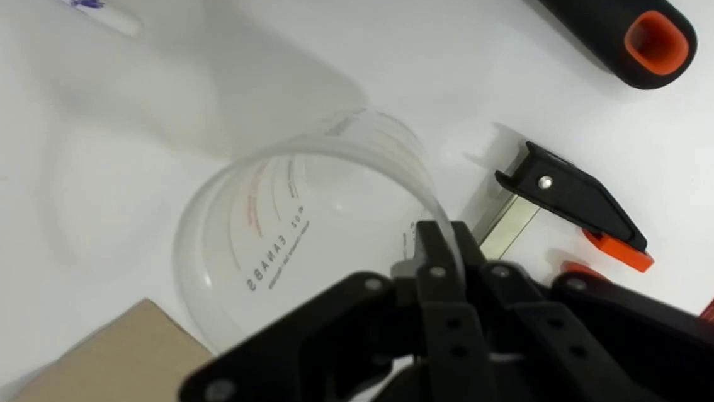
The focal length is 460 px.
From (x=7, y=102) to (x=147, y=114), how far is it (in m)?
0.075

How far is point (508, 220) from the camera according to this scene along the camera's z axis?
0.278 m

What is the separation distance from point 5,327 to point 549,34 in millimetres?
396

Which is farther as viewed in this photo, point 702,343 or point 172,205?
point 172,205

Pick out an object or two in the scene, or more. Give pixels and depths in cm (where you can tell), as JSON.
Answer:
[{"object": "clear plastic cup", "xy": [334, 216]}, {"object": "pen", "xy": [95, 7], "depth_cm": 23.1}]

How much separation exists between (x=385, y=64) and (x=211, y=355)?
0.786 ft

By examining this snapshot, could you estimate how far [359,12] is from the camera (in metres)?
0.234

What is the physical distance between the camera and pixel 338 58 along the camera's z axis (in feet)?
0.800

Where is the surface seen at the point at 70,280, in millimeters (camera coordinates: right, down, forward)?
(-190, 53, 306)

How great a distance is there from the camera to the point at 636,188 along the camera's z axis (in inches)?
11.14

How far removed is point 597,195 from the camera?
26.2 centimetres

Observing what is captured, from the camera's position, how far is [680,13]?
0.219 m

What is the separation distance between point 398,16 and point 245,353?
193 millimetres

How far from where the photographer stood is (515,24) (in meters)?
0.238

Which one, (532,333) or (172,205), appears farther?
(172,205)

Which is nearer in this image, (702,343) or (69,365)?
(702,343)

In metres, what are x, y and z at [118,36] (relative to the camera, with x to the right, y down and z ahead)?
(-0.123, -0.084, 0.237)

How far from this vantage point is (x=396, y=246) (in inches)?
9.74
